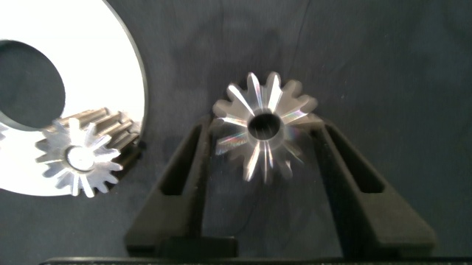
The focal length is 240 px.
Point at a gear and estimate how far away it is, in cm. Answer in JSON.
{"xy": [266, 110], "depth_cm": 10.6}
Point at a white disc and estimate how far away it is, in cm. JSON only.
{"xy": [74, 29], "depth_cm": 12.3}
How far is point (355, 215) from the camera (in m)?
0.075
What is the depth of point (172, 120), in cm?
14.4
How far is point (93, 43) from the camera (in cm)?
12.5
